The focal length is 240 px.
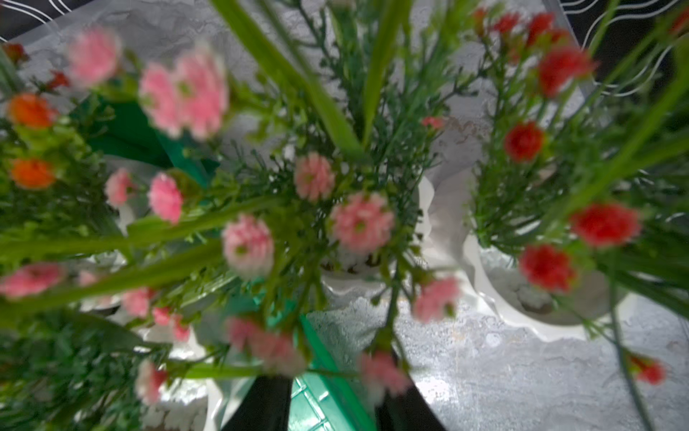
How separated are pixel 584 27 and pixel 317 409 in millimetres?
385

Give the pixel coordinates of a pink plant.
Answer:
(361, 222)

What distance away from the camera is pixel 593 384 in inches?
7.03

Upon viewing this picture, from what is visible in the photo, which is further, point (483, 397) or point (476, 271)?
point (483, 397)

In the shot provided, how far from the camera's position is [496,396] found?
0.599 ft

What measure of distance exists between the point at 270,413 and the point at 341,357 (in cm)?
13.4

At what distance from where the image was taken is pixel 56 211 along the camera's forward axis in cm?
7.9

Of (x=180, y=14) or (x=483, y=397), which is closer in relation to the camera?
(x=483, y=397)

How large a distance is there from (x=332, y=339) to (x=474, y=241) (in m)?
0.134

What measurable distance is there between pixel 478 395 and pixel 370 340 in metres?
0.089

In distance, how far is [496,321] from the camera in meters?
0.185

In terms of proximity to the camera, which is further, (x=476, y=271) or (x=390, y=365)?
(x=476, y=271)

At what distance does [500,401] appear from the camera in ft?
0.598

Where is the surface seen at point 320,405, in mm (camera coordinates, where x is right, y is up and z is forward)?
(-12, -142, 191)

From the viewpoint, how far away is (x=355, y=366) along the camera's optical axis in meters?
0.190

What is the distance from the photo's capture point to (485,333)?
0.608ft

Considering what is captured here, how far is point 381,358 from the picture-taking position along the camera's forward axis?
0.216ft

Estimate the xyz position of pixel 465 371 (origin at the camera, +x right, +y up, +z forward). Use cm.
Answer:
(10.0, -11.4, 18.5)
